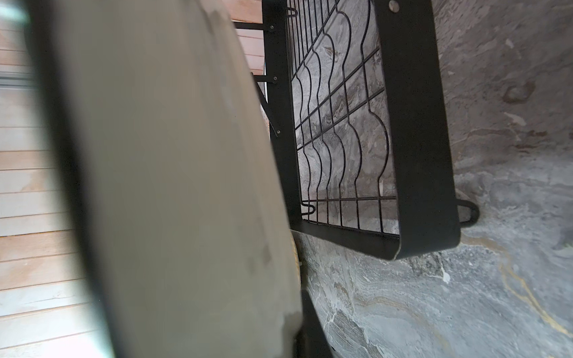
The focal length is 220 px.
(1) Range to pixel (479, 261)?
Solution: 160 millimetres
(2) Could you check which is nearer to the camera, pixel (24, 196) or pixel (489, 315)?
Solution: Pixel (489, 315)
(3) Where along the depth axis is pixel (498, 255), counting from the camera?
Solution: 149 millimetres
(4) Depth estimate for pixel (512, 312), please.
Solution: 144 millimetres
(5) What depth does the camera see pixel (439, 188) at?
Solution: 143 millimetres
